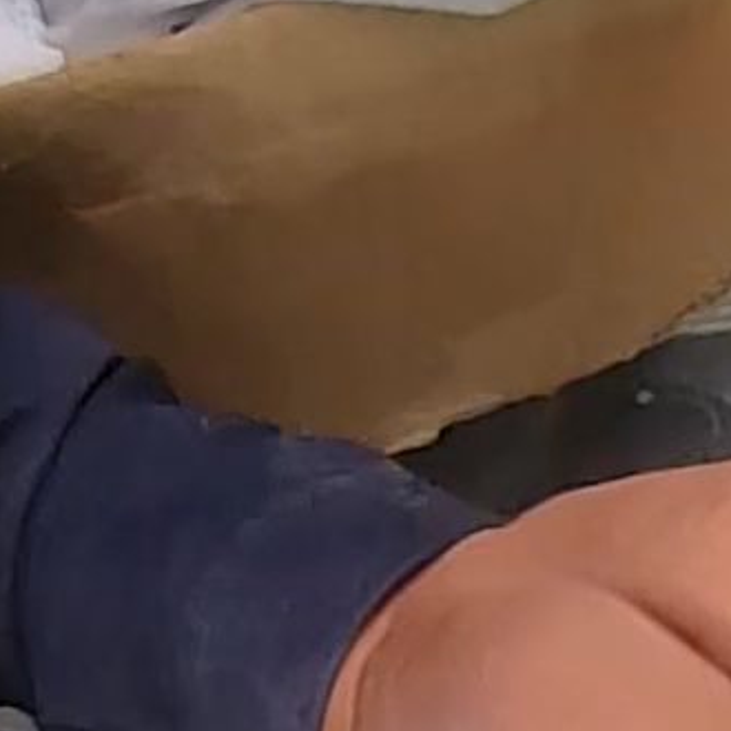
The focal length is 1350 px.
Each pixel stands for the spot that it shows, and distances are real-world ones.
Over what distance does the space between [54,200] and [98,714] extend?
0.19 metres

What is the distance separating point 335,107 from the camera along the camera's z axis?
448 millimetres

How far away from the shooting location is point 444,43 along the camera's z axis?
0.45m

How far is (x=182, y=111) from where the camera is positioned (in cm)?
43.1

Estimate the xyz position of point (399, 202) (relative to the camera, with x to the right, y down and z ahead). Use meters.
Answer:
(0.012, -0.058, 0.480)

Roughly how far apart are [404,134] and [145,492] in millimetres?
190

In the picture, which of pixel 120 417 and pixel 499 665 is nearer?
pixel 499 665

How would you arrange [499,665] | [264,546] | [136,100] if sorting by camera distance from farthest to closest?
1. [136,100]
2. [264,546]
3. [499,665]

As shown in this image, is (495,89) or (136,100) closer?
(136,100)

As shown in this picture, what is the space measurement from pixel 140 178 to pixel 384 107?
0.281 feet

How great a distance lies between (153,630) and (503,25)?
0.801ft

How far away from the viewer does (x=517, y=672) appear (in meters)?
0.15

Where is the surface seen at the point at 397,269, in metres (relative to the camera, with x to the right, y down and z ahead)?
(0.012, -0.035, 0.497)

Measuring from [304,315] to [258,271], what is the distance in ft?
0.09

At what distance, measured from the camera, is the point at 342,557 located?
27.9cm

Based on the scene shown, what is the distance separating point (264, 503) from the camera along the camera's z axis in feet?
1.00

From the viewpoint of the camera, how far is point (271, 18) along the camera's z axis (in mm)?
424

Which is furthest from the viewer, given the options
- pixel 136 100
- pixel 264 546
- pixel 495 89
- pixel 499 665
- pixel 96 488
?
pixel 495 89

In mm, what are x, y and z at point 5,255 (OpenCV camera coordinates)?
(-122, -37, 451)

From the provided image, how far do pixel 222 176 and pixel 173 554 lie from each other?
0.18 m

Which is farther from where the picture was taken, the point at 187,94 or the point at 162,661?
the point at 187,94

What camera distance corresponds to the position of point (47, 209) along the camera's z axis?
1.449 ft

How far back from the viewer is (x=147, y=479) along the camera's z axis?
0.33 metres
